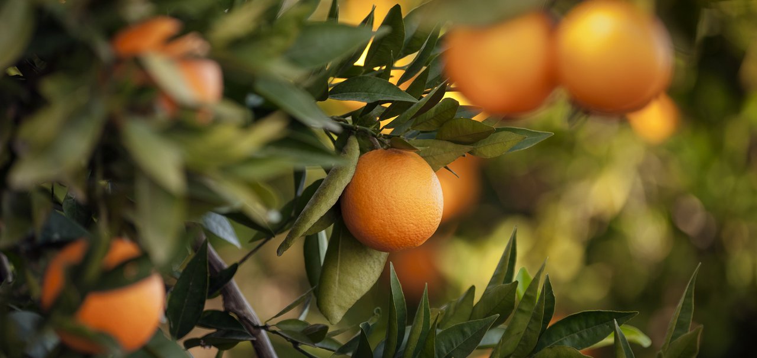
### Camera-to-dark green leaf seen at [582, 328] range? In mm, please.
965 millimetres

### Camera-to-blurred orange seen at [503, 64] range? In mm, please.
622 millimetres

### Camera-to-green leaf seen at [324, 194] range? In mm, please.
851 millimetres

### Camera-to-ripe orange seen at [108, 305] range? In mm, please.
660 millimetres

